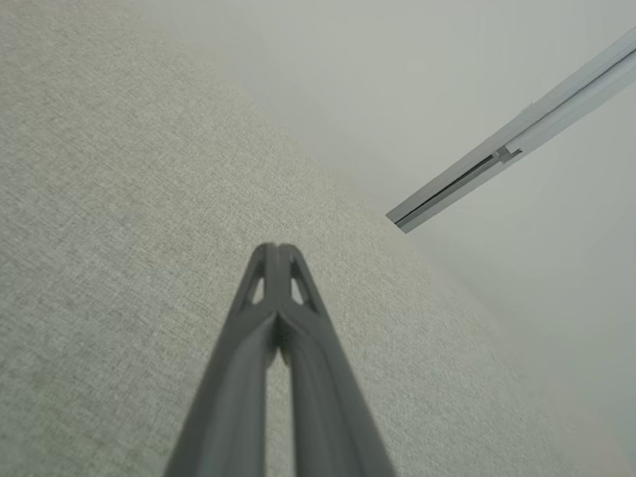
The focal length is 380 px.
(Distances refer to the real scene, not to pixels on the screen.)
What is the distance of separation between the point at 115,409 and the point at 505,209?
76.2cm

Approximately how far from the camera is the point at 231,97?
34.8 centimetres

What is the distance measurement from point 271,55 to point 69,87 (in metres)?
0.500

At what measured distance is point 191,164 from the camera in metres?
0.238

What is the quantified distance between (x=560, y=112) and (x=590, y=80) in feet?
0.194

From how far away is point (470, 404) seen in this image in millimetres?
305

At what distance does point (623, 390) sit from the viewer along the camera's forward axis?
936mm

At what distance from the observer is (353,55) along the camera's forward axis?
0.625 metres

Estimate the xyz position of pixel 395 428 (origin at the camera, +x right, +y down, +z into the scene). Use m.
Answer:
(0.045, 0.112, 0.228)

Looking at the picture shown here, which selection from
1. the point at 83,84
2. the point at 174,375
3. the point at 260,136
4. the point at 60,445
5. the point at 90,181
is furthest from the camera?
the point at 260,136

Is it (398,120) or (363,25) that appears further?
(398,120)

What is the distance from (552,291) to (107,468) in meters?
0.905

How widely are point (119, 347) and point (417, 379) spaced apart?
0.205 m

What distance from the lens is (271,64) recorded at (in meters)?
0.651

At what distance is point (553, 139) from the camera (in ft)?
2.184

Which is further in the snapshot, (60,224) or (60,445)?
(60,224)

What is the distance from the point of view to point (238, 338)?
0.071 m

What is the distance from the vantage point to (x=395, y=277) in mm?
350

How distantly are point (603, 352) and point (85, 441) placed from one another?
1.071 metres

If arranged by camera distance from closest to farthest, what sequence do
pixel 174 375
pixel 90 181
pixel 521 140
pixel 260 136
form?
pixel 174 375
pixel 90 181
pixel 260 136
pixel 521 140

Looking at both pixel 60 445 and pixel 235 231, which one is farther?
pixel 235 231

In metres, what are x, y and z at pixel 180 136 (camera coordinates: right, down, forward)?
(-0.094, -0.070, 0.249)

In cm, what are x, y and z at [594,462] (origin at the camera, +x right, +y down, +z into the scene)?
(30.7, 24.9, 43.5)
